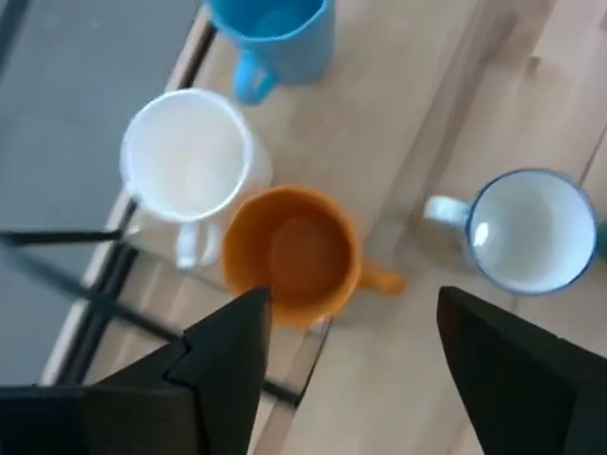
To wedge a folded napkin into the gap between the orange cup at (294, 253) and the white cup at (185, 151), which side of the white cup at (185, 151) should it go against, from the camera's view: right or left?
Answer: right
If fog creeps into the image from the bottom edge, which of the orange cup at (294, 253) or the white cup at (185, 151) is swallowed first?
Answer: the orange cup
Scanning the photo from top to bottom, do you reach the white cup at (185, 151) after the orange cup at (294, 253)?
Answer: no
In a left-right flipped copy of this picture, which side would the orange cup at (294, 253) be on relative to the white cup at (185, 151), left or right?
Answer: left
